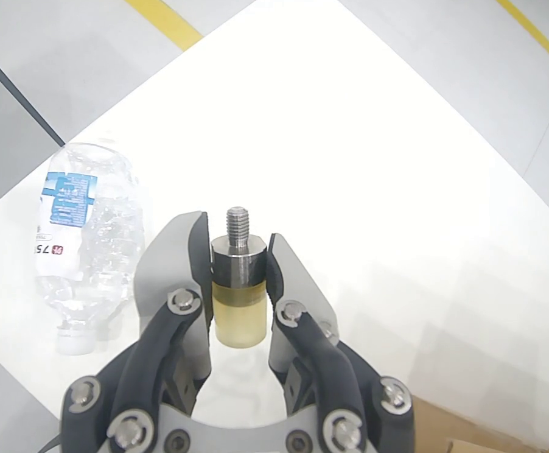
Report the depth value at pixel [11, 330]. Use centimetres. 23.3 centimetres.
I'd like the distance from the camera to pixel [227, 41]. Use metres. 0.360 metres.
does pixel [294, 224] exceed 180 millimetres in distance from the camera Yes.
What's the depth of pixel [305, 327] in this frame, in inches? 3.3 inches.
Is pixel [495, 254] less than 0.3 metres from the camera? No.
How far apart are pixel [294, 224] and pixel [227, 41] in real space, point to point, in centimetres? 24.1 centimetres.
